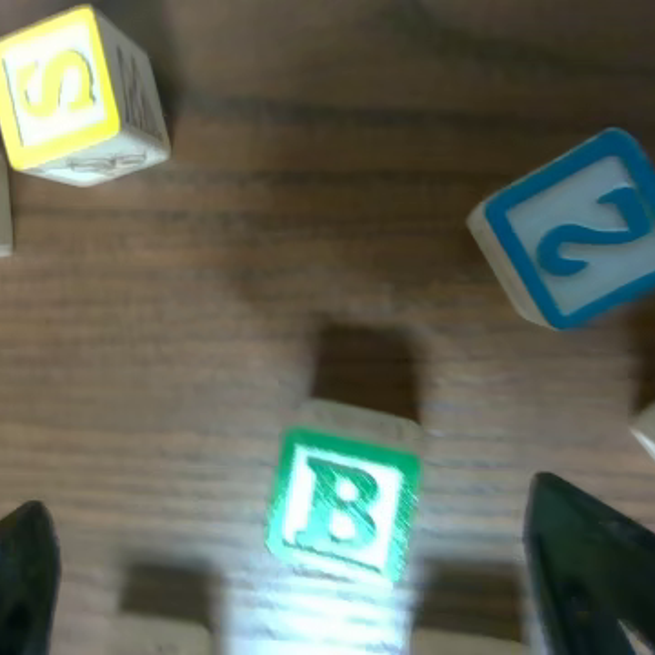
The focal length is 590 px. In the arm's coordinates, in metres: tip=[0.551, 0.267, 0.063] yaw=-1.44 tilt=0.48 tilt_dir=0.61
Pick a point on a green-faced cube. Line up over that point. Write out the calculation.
Green-faced cube: at (344, 483)
Going straight down, the gripper lands at: (307, 486)
Error right in the picture ≈ 0.008 m
Error up in the picture ≈ 0.002 m
Picture right, in the arm's axes = (cos(yaw), sin(yaw)) = (cos(-1.44), sin(-1.44)) = (0.130, -0.991)
Picture up, in the arm's axes = (-sin(yaw), cos(yaw)) = (0.991, 0.130)
Move = error right × picture right + error up × picture up = 0.008 × (0.130, -0.991) + 0.002 × (0.991, 0.130) = (0.003, -0.008) m
New position = tip + move = (0.551, 0.267) + (0.003, -0.008) = (0.554, 0.259) m
Distance to move = √(0.003² + (-0.008)²) = 0.009 m
Lined up before moving (within 0.02 m)? 0.009 < 0.02, so yes
